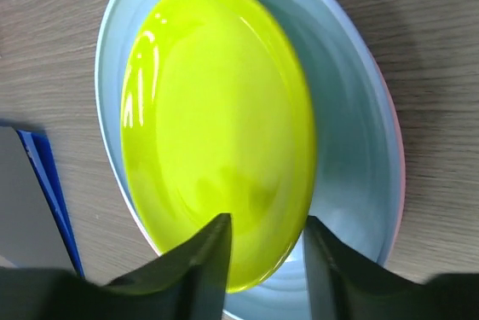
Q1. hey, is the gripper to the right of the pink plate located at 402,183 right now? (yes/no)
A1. no

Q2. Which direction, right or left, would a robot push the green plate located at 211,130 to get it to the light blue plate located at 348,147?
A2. right

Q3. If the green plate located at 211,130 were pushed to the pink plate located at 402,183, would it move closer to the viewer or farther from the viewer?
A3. closer

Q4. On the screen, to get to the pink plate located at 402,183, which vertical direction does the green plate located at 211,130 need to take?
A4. down

